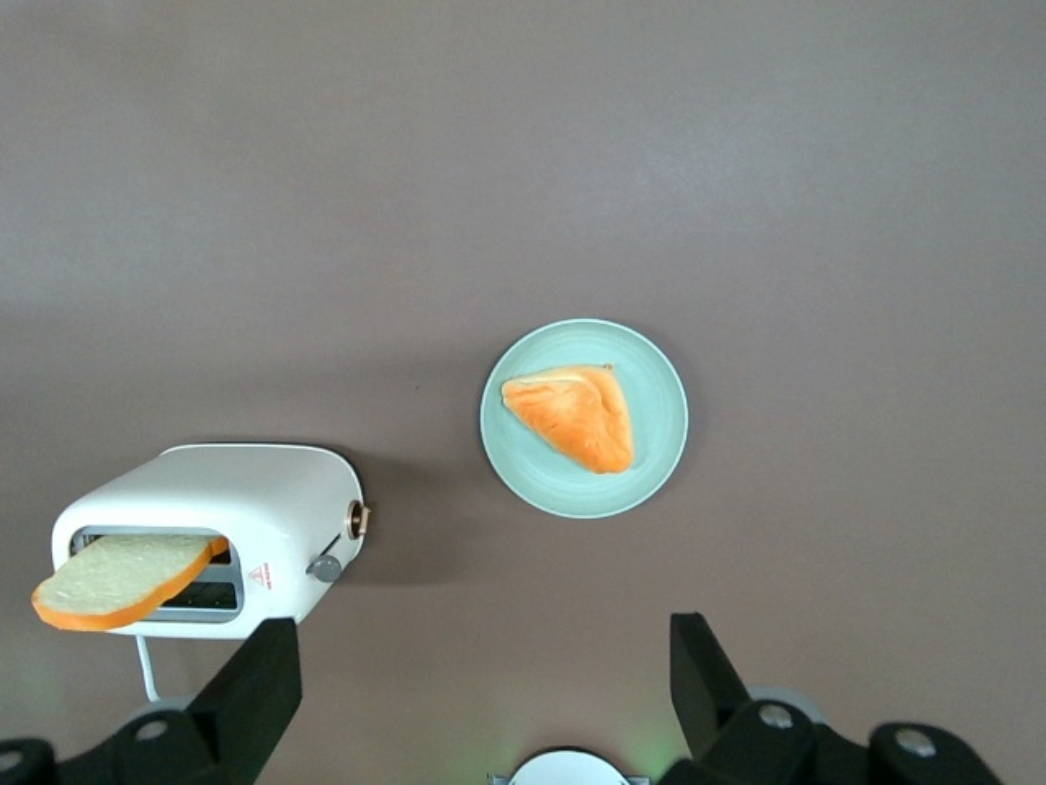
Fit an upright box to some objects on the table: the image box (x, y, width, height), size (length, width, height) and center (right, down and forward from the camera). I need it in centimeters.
- light green plate: [481, 319, 207, 199], [19.6, 19.4, 1.6], [6.0, 2.7, 62.1] cm

